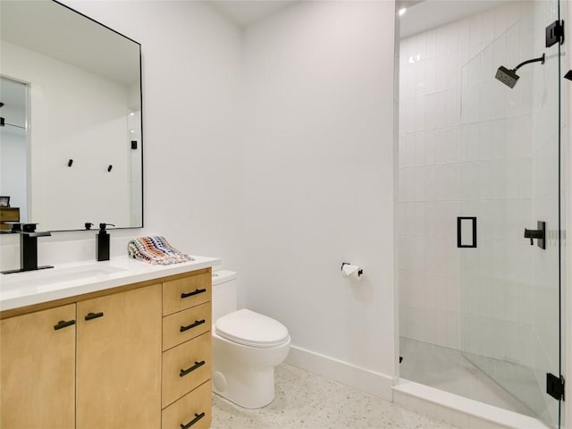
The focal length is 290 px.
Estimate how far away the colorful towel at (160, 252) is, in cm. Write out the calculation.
Edges: (127, 252), (193, 259)
True size ≈ 36.5 cm
Size in pixels = √((193 − 127)² + (259 − 252)²) = 66 px
Depth = focal length × true size / size in pixels = 290 × 36.5 / 66 = 160.4 cm
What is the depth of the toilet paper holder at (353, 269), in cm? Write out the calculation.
Edges: (340, 268), (363, 272)
True size ≈ 15.3 cm
Size in pixels = √((363 − 340)² + (272 − 268)²) = 23 px
Depth = focal length × true size / size in pixels = 290 × 15.3 / 23 = 192.9 cm
